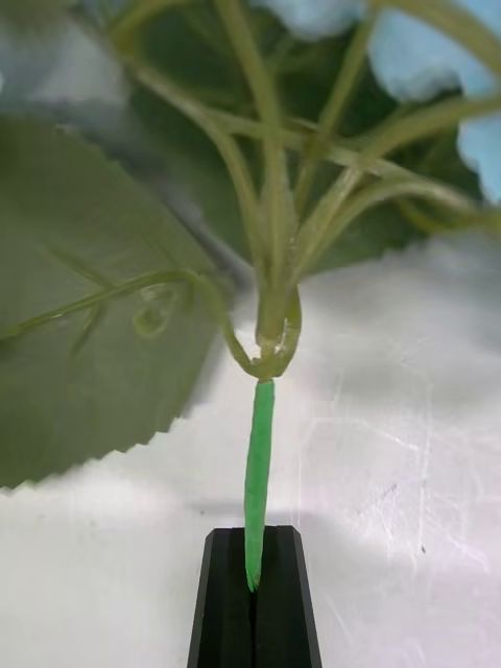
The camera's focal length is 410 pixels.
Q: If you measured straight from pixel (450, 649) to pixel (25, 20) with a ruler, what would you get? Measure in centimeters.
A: 18.7
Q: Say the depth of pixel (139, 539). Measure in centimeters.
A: 11.4
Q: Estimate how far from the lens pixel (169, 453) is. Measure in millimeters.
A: 107
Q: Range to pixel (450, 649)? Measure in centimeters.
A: 11.3
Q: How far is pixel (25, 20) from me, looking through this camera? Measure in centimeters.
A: 8.5
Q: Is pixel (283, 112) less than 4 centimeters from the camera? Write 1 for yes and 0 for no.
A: 0
